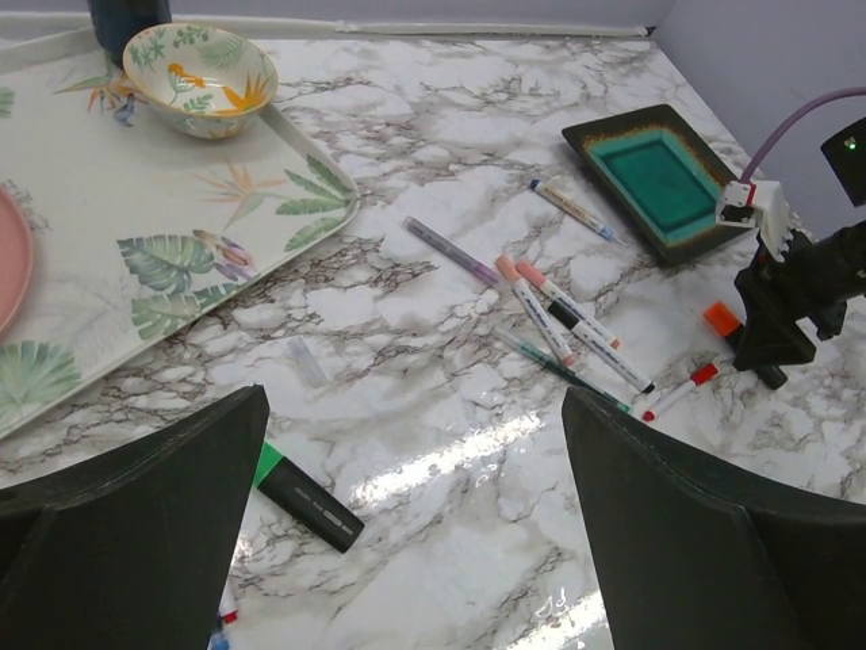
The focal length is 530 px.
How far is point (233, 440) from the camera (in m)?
0.126
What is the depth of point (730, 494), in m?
0.072
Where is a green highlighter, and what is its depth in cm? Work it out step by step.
Location: (280, 480)
Edges: (291, 515), (316, 483)
Span in the image = √((316 − 291)² + (515 − 483)²) = 41 px
Physical span ≈ 2.5 cm
Depth = focal length × physical span ÷ span in the image = 530 × 2.5 ÷ 41 = 32.3 cm
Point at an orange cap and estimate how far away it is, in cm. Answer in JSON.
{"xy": [720, 317], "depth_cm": 55.6}
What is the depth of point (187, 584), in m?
0.104
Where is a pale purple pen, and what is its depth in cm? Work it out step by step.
Location: (482, 271)
Edges: (405, 222), (504, 286)
Span in the image = √((504 − 405)² + (286 − 222)²) = 118 px
Physical span ≈ 11.1 cm
Depth = focal length × physical span ÷ span in the image = 530 × 11.1 ÷ 118 = 49.9 cm
